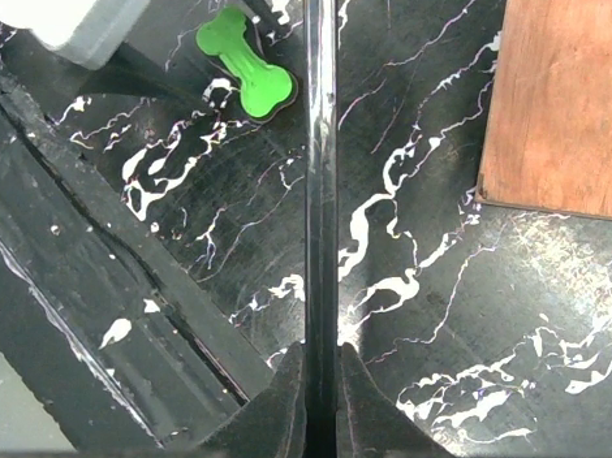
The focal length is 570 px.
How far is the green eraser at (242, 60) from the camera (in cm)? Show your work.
Physical span ≈ 7.3 cm
Edge pixels: (212, 21), (279, 108)
Span in pixels = sqrt((279 - 212)^2 + (108 - 21)^2) = 110 px
Depth = focal length * physical span / span in pixels = 570 * 7.3 / 110 = 37.8 cm
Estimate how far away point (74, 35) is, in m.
0.200
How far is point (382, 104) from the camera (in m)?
0.357
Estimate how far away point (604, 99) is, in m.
0.316
